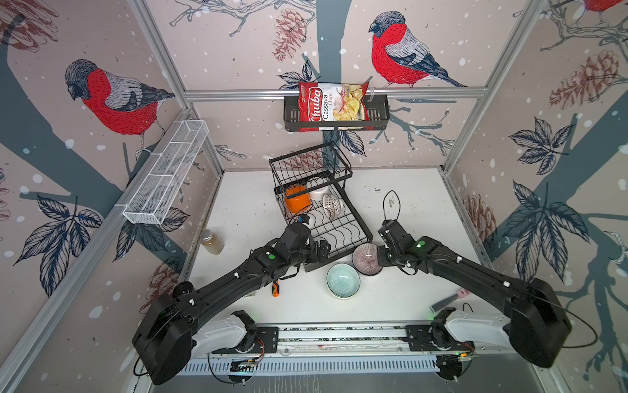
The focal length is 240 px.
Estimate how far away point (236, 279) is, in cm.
50.6
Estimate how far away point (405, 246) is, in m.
0.650
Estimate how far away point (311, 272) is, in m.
0.875
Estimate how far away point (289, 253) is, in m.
0.609
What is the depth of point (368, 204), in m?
1.097
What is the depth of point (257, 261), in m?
0.564
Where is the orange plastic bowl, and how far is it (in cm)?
(297, 199), 99.3 cm
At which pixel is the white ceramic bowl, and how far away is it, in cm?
(319, 194), 104.9 cm
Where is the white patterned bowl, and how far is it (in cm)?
(333, 205), 95.2 cm
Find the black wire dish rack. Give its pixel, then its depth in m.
(308, 189), 0.825 m
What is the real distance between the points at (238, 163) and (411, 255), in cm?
97.3
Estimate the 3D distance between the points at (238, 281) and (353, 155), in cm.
88.3
